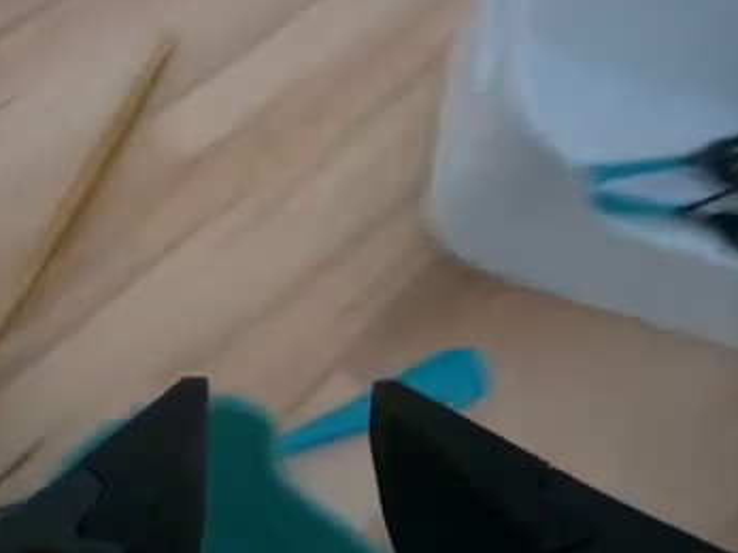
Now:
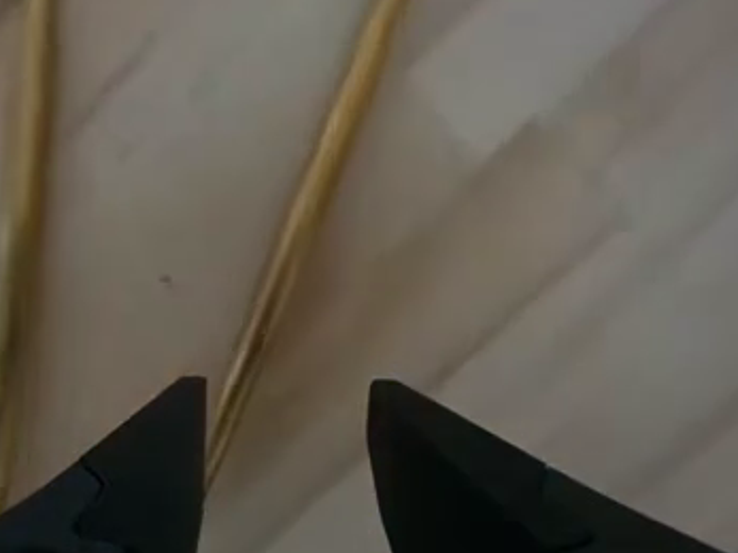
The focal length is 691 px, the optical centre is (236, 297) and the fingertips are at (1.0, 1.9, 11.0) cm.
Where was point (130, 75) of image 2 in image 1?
[9, 105]
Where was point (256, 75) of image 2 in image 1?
[74, 112]
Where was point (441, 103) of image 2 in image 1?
[168, 132]
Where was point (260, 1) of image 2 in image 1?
[80, 83]
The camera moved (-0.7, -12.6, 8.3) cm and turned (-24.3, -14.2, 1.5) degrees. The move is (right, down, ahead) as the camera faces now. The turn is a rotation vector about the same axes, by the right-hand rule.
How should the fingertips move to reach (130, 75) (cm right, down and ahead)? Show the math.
Same point in image 1: (9, 105)
Lens distortion: small
With the camera's turn undone = (9, 105) rotated by (24.3, 14.2, -1.5) degrees = (149, -250)
Shift in y = -250 - 75 = -325 px
Pixels from centre = -250 - 297 = -547 px
Depth = (focal length × move down - pixels from centre × move ahead) / shift = (691 × (-12.6) - (-547) × 8.3) / (-325) = (-8706.6 - (-4540.1)) / (-325) = -4166.5 / (-325) = 12.8 cm
Right of the camera = (x - centre x) × depth / focal length = (130 - 236) × 12.8 / 691 = -2.0 cm
Down from the camera = (y - centre y) × depth / focal length = (75 - 297) × 12.8 / 691 = -4.1 cm
From the fingertips = (right, down, depth) - fingertips = (-2.0, -4.1, 12.8) - (1.0, 1.9, 11.0) = (-3.0, -6.0, 1.8) cm
If I closed now, would that point be between the fingertips? no
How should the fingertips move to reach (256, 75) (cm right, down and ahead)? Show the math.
Same point in image 1: (74, 112)
Lens distortion: small
With the camera's turn undone = (74, 112) rotated by (24.3, 14.2, -1.5) degrees = (223, -253)
Shift in y = -253 - 75 = -328 px
Pixels from centre = -253 - 297 = -550 px
Depth = (focal length × move down - pixels from centre × move ahead) / shift = (691 × (-12.6) - (-550) × 8.3) / (-328) = (-8706.6 - (-4565)) / (-328) = -4141.6 / (-328) = 12.6 cm
Right of the camera = (x - centre x) × depth / focal length = (256 - 236) × 12.6 / 691 = 0.4 cm
Down from the camera = (y - centre y) × depth / focal length = (75 - 297) × 12.6 / 691 = -4.0 cm
From the fingertips = (right, down, depth) - fingertips = (0.4, -4.0, 12.6) - (1.0, 1.9, 11.0) = (-0.6, -5.9, 1.6) cm
If I closed now, would that point be between the fingertips? no
